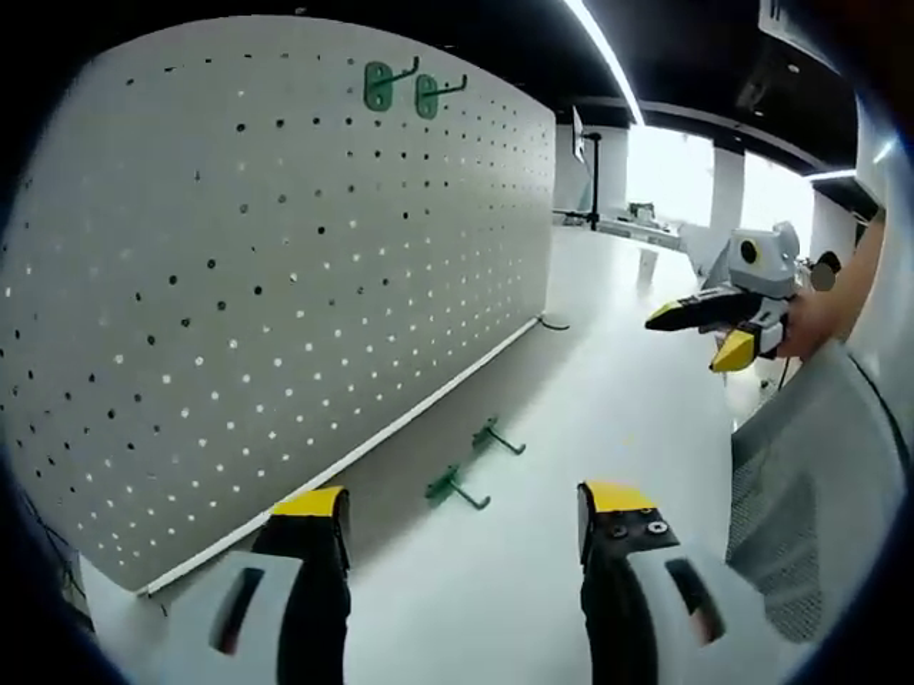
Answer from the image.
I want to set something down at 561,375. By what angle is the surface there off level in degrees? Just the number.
0
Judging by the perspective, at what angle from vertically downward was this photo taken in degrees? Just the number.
61
